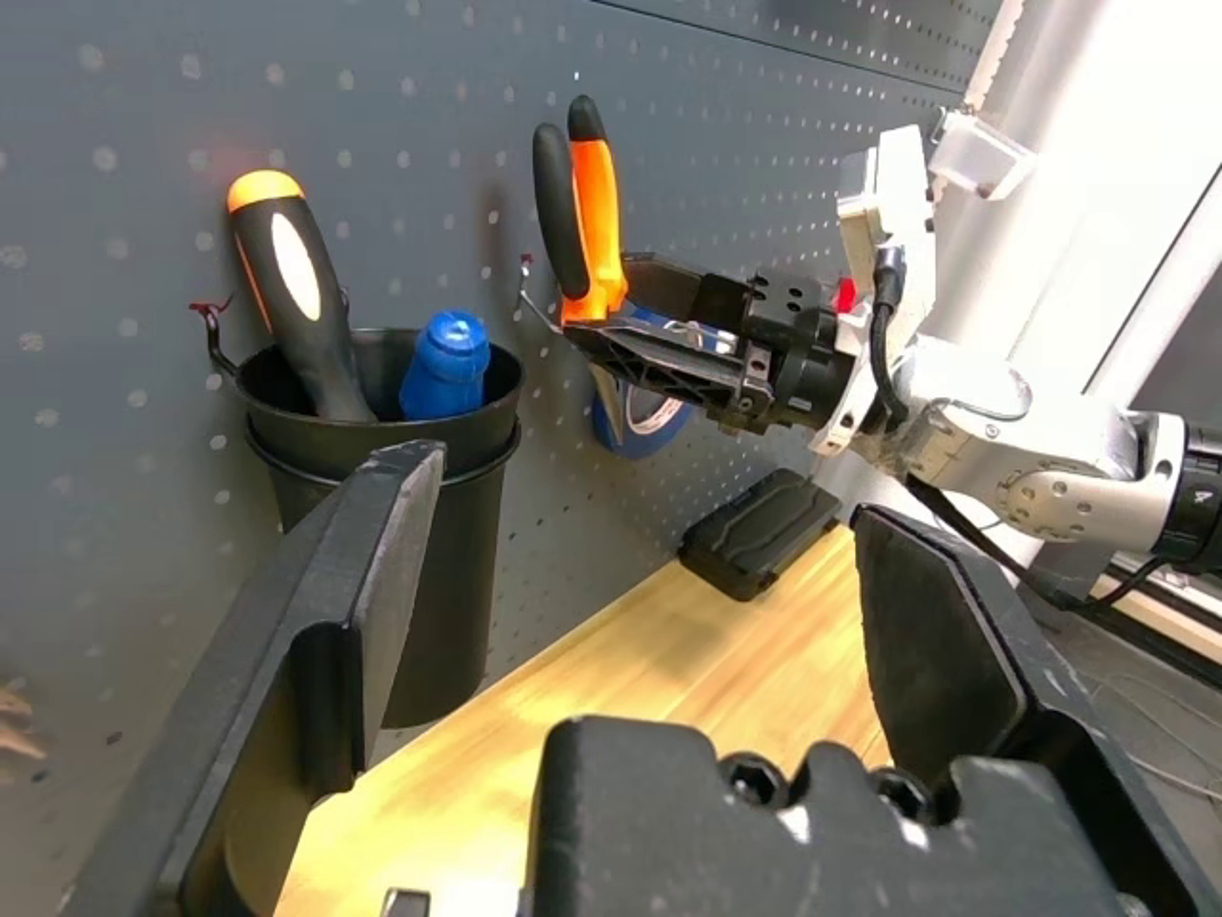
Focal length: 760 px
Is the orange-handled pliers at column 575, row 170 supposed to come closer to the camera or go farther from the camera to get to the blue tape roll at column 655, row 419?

farther

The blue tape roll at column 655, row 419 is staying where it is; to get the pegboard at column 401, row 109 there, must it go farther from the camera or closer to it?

farther

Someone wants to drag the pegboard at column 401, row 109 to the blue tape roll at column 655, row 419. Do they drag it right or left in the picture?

right

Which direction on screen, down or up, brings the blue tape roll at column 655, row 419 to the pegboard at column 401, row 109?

up

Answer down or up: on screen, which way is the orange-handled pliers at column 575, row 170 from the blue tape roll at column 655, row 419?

up

